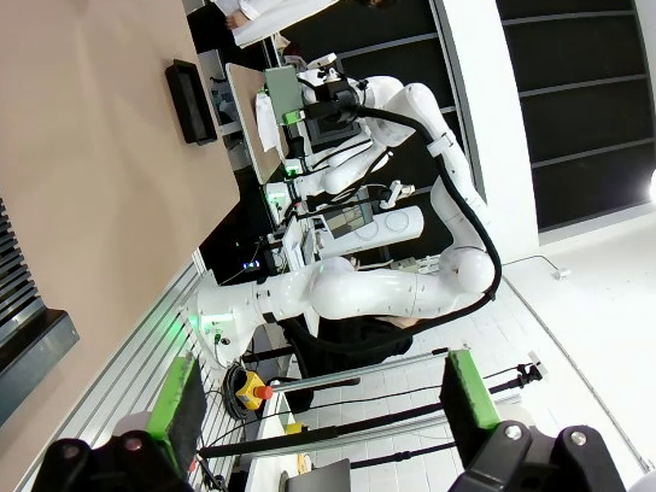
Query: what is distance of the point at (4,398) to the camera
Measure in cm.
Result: 23.4 centimetres
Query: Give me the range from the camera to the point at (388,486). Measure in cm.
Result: 264.8 centimetres
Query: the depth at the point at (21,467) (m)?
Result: 0.263 metres
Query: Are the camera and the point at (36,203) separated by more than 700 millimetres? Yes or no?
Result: No
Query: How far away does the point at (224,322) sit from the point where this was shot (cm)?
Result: 102.0 centimetres
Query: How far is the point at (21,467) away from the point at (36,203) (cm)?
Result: 25.7 centimetres
